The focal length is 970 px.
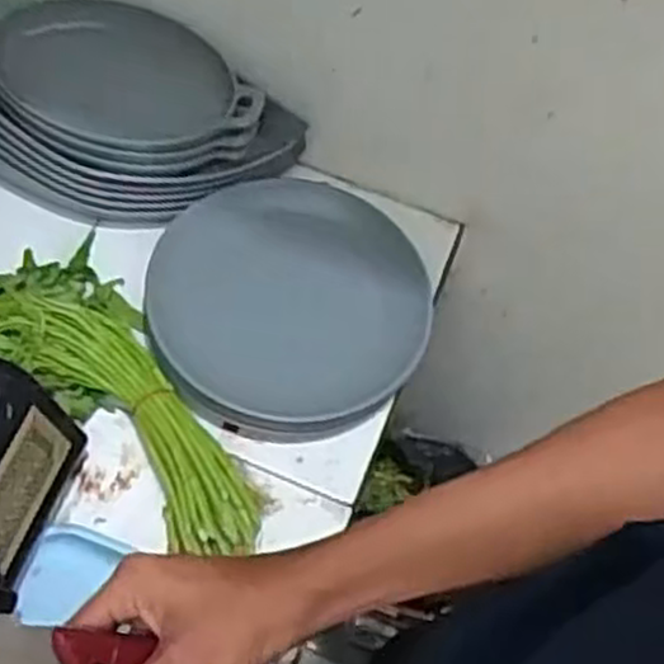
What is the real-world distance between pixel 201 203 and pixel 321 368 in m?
0.174

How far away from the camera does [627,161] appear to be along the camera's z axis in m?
0.799

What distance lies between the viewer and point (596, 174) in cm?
81.9

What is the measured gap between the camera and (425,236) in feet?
2.928

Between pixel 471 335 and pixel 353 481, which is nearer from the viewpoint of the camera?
pixel 353 481

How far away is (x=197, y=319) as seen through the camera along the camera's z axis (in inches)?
29.71

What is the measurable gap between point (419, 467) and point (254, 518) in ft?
1.505

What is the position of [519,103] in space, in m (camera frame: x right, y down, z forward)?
(0.145, -0.178, 0.770)

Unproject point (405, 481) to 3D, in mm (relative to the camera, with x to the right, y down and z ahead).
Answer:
(83, 172, 1123)

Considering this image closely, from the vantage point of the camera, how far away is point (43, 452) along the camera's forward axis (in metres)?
0.649

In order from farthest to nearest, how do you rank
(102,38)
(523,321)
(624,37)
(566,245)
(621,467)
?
1. (523,321)
2. (566,245)
3. (102,38)
4. (624,37)
5. (621,467)

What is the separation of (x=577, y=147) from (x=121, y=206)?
37.6cm

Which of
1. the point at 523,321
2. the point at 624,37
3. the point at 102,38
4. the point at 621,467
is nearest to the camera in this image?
the point at 621,467

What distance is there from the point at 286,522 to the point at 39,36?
1.433 ft

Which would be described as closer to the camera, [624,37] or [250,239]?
[624,37]

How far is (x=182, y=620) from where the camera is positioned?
0.472 m

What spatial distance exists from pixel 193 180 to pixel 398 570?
0.417 m

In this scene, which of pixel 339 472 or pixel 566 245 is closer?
pixel 339 472

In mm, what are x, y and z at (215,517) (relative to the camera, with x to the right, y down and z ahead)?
(-83, 132, 681)

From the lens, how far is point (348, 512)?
0.739 meters

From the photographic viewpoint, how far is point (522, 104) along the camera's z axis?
77.1 cm

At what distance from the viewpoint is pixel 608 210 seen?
85.1 cm

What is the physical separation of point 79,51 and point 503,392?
586mm
